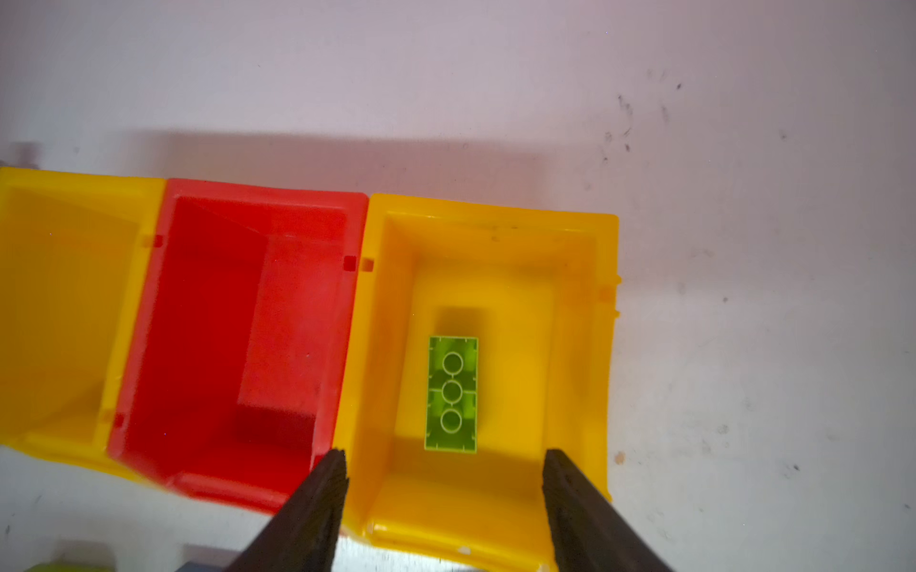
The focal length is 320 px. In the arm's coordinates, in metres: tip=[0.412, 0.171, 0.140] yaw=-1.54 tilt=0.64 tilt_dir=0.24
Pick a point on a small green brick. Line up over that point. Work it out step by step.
Small green brick: at (450, 394)
Spot straight below the gripper: (463, 400)
Offset right in the picture ≈ -0.008 m
Offset up in the picture ≈ 0.003 m
Picture right, in the arm's axes = (cos(yaw), sin(yaw)) = (cos(-1.54), sin(-1.54)) = (0.031, -1.000)
Picture up, in the arm's axes = (-sin(yaw), cos(yaw)) = (1.000, 0.031)
Move = offset right · picture right + offset up · picture up = -0.008 · (0.031, -1.000) + 0.003 · (1.000, 0.031) = (0.003, 0.008) m
New position = tip + move = (0.412, 0.171) + (0.003, 0.008) = (0.415, 0.179) m
Length of the move = √(0.003² + 0.008²) = 0.009 m
Lined up to begin with (within 0.02 m)? 0.009 < 0.02, so yes
